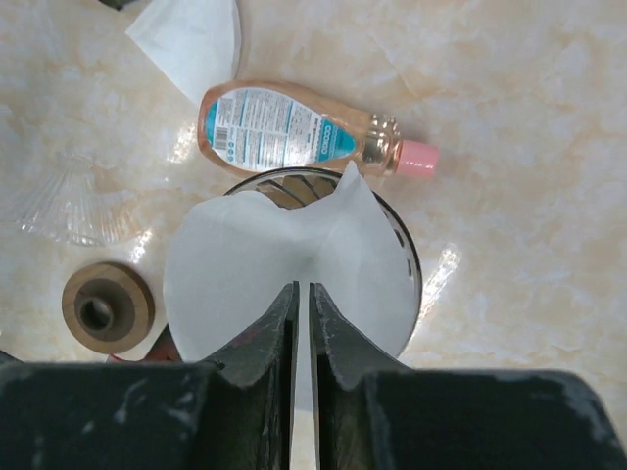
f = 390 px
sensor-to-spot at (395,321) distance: 14.4cm.
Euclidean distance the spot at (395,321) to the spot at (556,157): 29.1cm.
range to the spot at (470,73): 33.9cm.
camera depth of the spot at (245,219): 15.0cm.
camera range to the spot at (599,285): 35.3cm.
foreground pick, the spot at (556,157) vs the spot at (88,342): The spot at (556,157).
